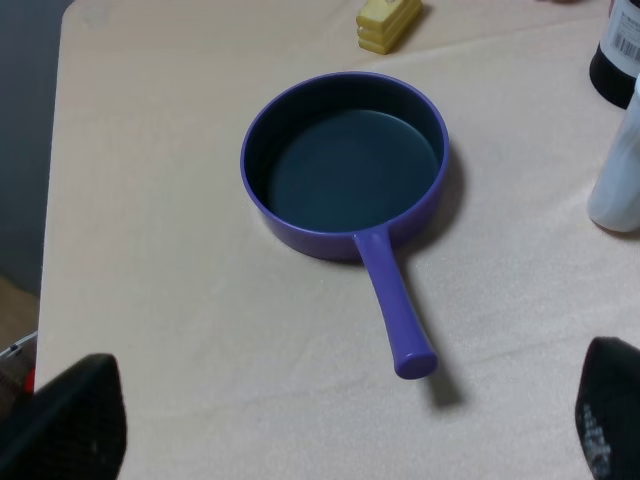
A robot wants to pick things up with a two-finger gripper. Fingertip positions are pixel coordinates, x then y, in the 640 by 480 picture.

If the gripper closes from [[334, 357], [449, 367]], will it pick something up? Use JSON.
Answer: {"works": false, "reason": "off_balance"}

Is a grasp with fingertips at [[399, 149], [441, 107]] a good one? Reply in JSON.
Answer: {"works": true}

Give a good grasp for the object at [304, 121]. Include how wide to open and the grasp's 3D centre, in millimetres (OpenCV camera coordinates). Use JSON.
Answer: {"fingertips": [[367, 224], [463, 233]], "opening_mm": 64, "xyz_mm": [64, -6, 409]}

